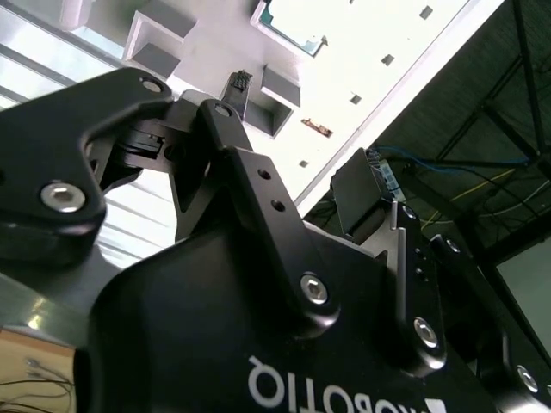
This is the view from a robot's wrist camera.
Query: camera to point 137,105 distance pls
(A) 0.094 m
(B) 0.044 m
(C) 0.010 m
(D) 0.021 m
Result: (A)
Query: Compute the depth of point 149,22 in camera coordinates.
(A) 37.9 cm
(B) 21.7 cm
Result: (B)
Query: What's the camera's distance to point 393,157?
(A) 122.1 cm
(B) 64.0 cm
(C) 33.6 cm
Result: (A)
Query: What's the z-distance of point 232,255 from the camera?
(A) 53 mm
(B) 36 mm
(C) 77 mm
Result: (C)
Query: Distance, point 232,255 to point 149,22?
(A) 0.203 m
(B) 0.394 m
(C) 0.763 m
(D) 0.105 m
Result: (A)
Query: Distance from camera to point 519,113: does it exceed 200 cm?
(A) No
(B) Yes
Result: (A)
